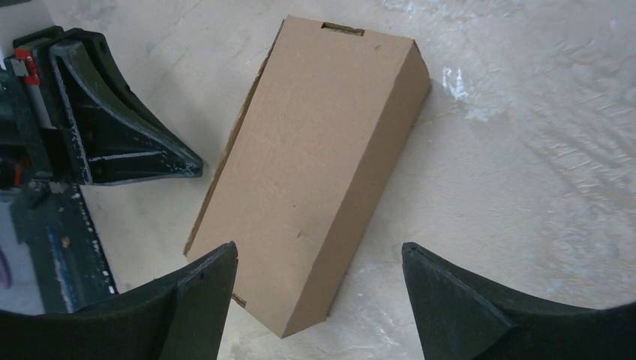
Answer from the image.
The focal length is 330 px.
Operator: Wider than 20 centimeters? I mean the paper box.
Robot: no
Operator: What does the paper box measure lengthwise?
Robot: 17.9 centimeters.
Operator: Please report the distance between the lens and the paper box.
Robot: Around 18.8 centimeters.
